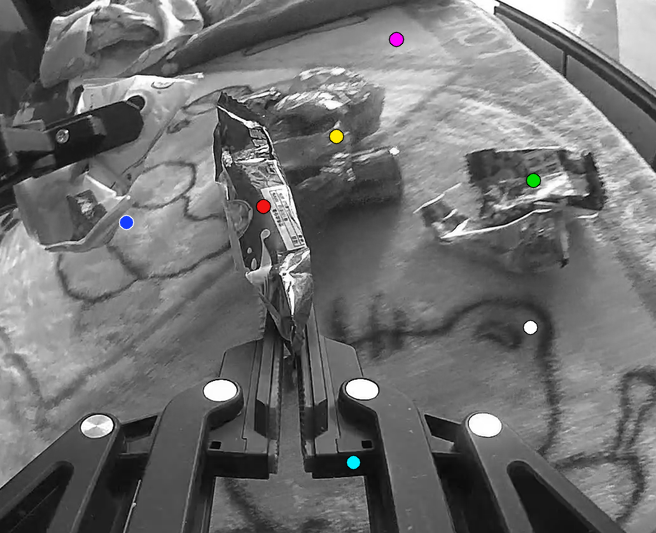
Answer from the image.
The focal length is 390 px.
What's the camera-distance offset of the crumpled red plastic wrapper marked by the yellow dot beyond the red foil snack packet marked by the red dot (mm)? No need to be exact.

78 millimeters, approximately.

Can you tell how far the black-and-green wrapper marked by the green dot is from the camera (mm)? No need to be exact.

Maybe 193 millimeters.

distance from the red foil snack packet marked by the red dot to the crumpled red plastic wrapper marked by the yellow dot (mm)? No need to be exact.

I'd say 96 millimeters.

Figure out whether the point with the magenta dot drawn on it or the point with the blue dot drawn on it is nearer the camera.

The point with the blue dot drawn on it sits closer.

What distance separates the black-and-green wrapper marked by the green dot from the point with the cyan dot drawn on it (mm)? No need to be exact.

Around 183 millimeters, point to point.

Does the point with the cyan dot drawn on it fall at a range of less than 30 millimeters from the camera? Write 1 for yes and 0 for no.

0

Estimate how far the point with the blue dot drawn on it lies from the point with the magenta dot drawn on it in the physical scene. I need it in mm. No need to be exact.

Approximately 323 millimeters.

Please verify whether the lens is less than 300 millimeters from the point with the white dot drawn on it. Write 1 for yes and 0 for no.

1

